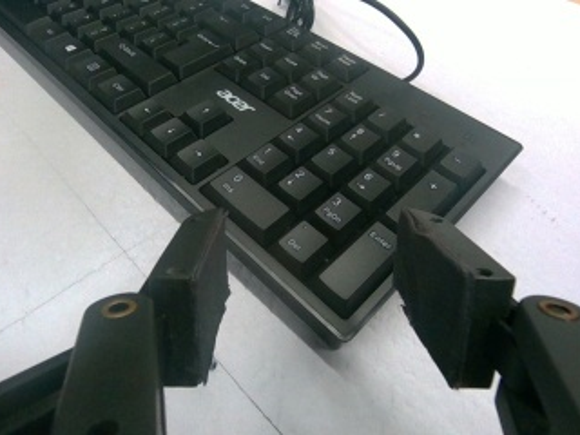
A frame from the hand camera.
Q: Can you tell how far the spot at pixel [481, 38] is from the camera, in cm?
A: ~28.6 cm
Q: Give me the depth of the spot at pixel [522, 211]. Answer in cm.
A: ~18.6 cm
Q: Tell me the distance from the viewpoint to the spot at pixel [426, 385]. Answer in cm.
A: ~13.1 cm
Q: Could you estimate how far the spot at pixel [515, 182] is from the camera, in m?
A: ~0.197 m
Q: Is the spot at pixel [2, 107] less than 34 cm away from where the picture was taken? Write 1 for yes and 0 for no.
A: 1
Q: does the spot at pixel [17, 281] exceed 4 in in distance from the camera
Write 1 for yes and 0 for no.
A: 1
